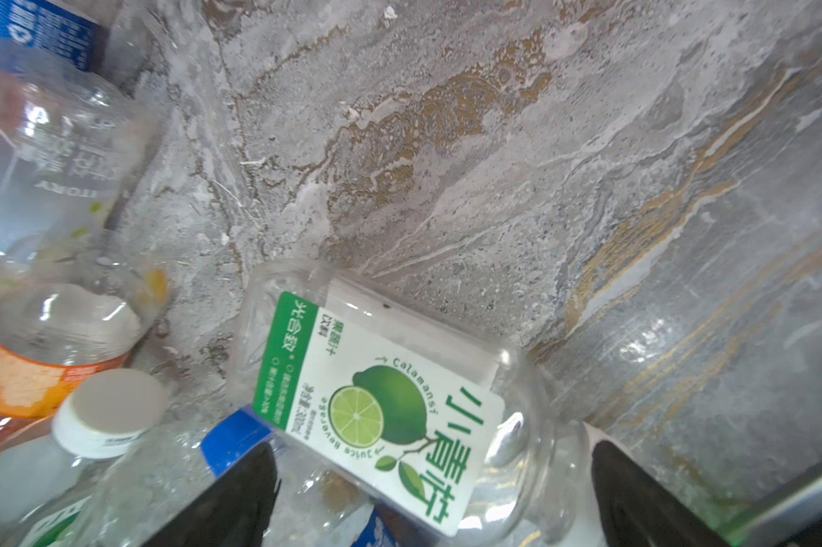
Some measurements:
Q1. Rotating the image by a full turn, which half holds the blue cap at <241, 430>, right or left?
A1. left

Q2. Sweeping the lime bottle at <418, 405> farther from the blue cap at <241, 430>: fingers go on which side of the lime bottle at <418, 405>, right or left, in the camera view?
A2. left

